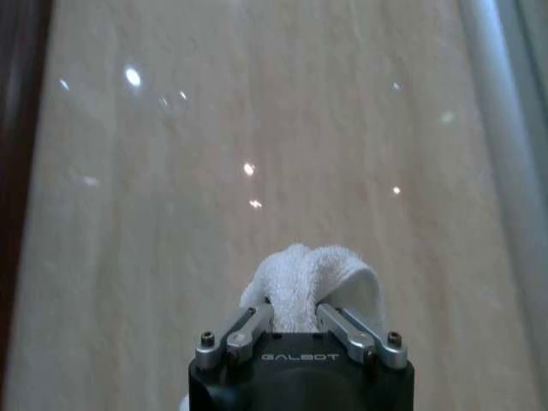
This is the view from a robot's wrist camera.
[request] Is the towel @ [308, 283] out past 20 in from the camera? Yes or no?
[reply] No
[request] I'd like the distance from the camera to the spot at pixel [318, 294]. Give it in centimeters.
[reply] 18.1 cm
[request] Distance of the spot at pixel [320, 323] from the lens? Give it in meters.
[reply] 0.167 m
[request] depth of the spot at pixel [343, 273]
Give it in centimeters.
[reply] 18.2 cm
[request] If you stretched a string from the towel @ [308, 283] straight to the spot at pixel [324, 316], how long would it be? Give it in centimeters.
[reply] 2.1 cm
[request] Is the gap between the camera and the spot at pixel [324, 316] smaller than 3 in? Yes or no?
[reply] No
